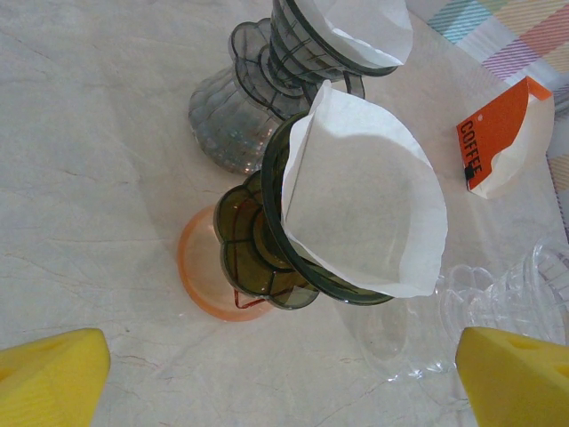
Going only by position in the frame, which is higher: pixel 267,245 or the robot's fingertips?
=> Pixel 267,245
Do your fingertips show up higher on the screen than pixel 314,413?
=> Yes
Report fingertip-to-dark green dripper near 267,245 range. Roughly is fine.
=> Approx. 137 millimetres
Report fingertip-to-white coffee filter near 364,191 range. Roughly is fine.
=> Approx. 138 millimetres
